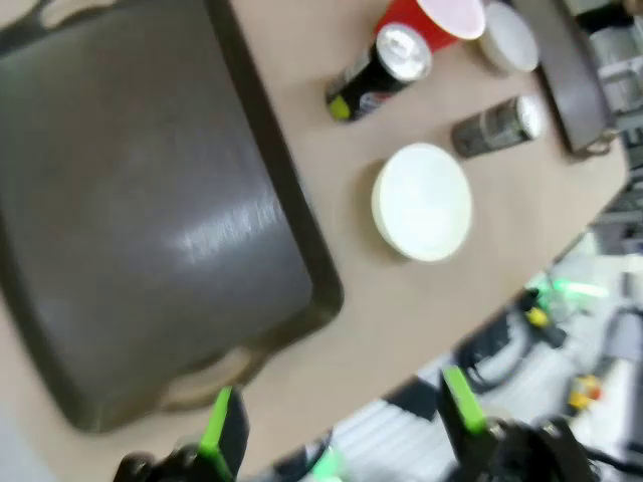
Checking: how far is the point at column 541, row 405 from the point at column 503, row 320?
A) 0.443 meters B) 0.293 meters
B
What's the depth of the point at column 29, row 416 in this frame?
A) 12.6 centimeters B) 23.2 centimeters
B
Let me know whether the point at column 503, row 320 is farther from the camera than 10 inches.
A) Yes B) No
A
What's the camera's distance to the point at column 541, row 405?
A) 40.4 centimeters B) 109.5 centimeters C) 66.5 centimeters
C
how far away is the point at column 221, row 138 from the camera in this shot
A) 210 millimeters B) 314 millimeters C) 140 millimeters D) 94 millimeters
B
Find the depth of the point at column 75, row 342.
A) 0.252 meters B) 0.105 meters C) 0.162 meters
A
